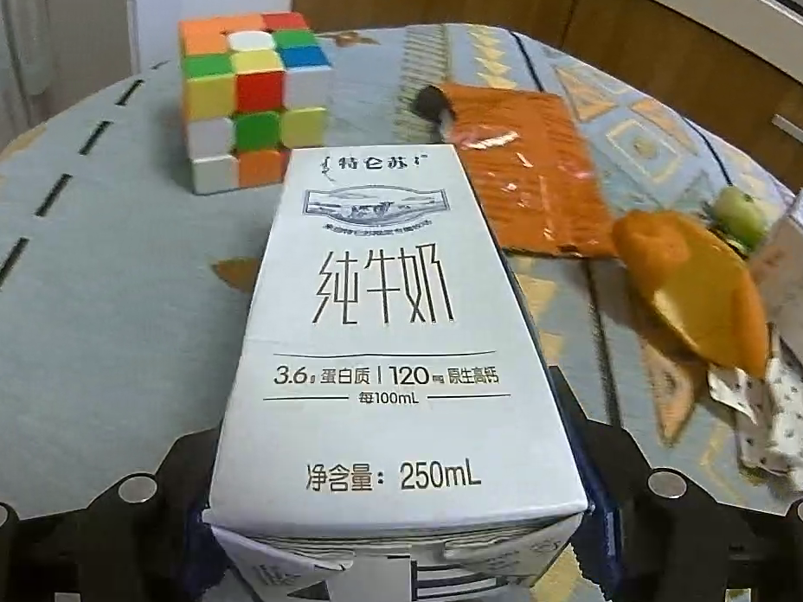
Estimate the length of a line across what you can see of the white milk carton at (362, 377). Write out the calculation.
Real span ≈ 5.7 cm
Opposite edges: (233, 382), (547, 371)
Apparent span = √((547 − 233)² + (382 − 371)²) = 314 px
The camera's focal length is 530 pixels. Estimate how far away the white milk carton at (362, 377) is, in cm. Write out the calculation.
Distance = focal length × real span / apparent span = 530 × 5.7 / 314 = 9.6 cm
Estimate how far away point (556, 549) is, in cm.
8.0
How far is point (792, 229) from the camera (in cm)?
17.9
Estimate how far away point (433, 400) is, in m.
0.09
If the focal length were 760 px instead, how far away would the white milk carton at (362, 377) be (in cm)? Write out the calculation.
Distance = focal length × real span / apparent span = 760 × 5.7 / 314 = 13.8 cm
